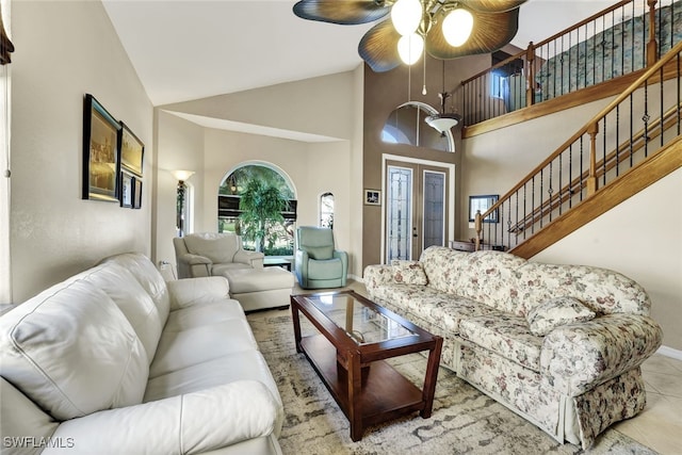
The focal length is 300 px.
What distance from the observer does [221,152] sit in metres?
5.31

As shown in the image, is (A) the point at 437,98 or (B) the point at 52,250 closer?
(B) the point at 52,250

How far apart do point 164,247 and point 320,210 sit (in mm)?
2838

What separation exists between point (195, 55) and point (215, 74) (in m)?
0.58

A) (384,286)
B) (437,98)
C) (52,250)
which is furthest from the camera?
(437,98)

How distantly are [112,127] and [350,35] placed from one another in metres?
3.07

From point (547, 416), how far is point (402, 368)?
925 mm

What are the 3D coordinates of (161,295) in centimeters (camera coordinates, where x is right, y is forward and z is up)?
(-122, 202, -46)

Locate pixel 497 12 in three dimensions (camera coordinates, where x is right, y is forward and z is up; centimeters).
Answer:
(87, 166, 120)

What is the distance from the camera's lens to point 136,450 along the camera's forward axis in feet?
2.64

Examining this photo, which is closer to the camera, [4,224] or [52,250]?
[4,224]

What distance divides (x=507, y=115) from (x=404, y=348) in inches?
206

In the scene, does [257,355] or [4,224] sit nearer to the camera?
[4,224]

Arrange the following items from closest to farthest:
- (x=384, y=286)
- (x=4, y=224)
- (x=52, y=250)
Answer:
1. (x=4, y=224)
2. (x=52, y=250)
3. (x=384, y=286)

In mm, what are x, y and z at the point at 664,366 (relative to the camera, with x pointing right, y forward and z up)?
(2538, 2326, -1087)

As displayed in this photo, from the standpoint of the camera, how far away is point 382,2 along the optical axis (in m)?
1.78

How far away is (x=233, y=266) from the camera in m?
4.16

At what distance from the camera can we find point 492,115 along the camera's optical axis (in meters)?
6.50

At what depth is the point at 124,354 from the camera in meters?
1.09

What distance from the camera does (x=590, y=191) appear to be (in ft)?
9.51

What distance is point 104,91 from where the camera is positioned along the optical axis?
219cm

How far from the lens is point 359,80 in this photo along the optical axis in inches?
209

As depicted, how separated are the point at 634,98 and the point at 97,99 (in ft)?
19.1
